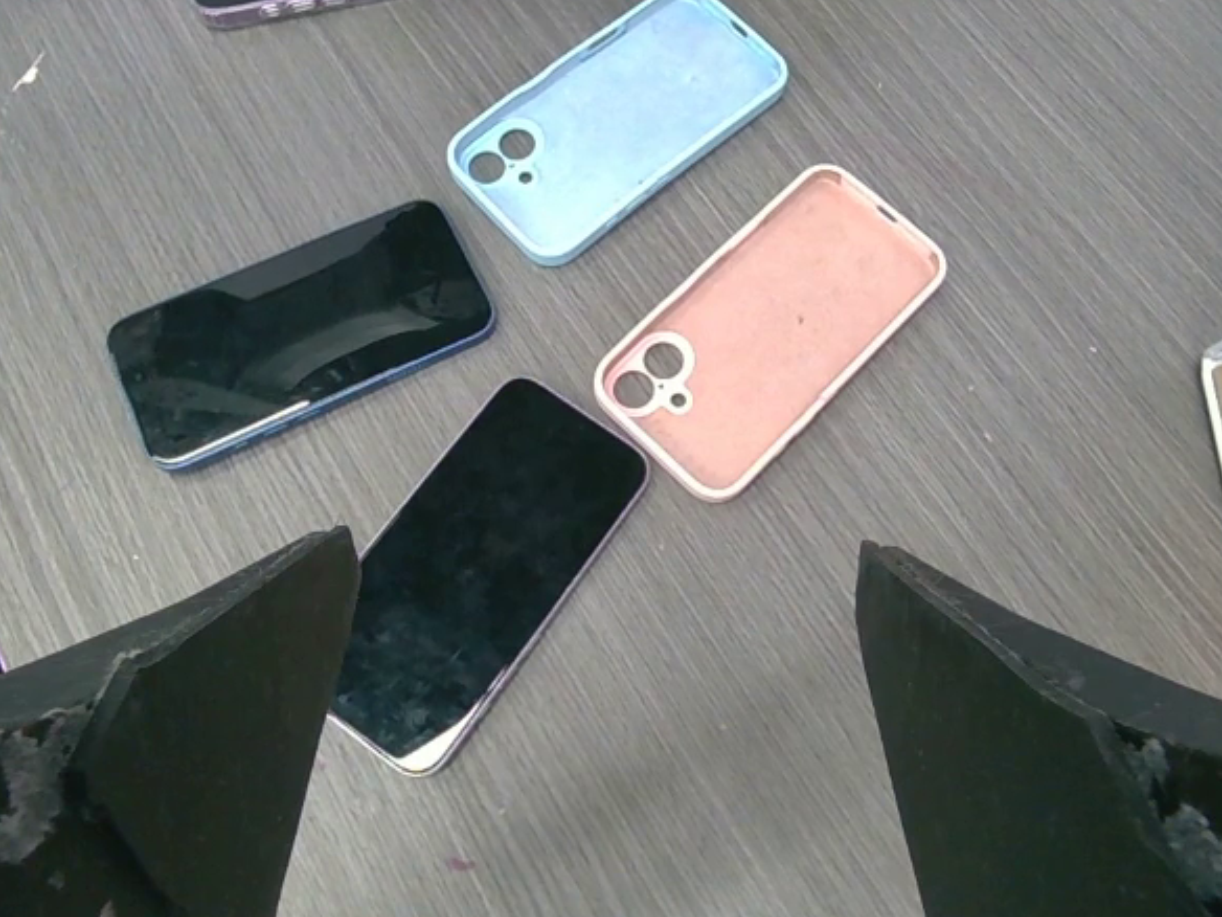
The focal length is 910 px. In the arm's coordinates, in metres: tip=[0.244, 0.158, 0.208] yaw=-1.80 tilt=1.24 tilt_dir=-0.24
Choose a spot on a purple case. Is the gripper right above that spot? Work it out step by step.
Purple case: pixel (296, 5)
Spot straight below the gripper: (588, 686)
Offset right in the image: about -0.144 m
Offset up in the image: about 0.308 m
Image right, in the arm's axes = (cos(yaw), sin(yaw)) = (cos(-1.80), sin(-1.80)) = (-0.227, -0.974)
Image up, in the arm's axes = (-sin(yaw), cos(yaw)) = (0.974, -0.227)
Move = offset right * image right + offset up * image up = -0.144 * (-0.227, -0.974) + 0.308 * (0.974, -0.227) = (0.333, 0.070) m
Target = tip + move = (0.244, 0.158) + (0.333, 0.070) = (0.577, 0.228) m
Length of the move = sqrt(0.333^2 + 0.070^2) = 0.340 m
Lined up (within 0.02 m)? 0.340 >= 0.02, so no
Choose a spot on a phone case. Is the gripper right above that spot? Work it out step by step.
Phone case: pixel (647, 97)
Spot straight below the gripper: (588, 686)
Offset right in the image: about 0.022 m
Offset up in the image: about 0.260 m
Image right, in the arm's axes = (cos(yaw), sin(yaw)) = (cos(-1.80), sin(-1.80)) = (-0.227, -0.974)
Image up, in the arm's axes = (-sin(yaw), cos(yaw)) = (0.974, -0.227)
Move = offset right * image right + offset up * image up = 0.022 * (-0.227, -0.974) + 0.260 * (0.974, -0.227) = (0.248, -0.080) m
Target = tip + move = (0.244, 0.158) + (0.248, -0.080) = (0.492, 0.078) m
Length of the move = sqrt(0.248^2 + (-0.080)^2) = 0.261 m
Lined up (within 0.02 m)? 0.261 >= 0.02, so no
